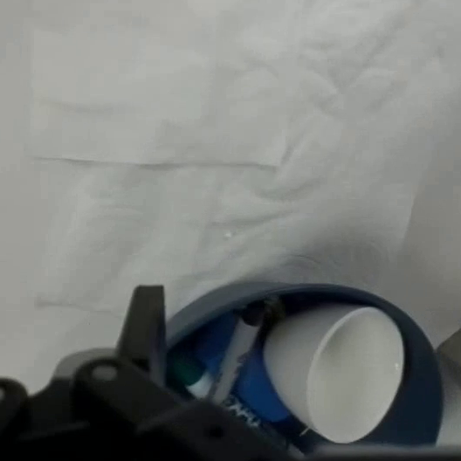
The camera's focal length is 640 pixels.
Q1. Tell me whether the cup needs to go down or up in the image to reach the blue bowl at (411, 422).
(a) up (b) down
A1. b

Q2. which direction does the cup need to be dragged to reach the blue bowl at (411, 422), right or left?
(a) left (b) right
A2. b

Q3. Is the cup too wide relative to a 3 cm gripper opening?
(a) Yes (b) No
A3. a

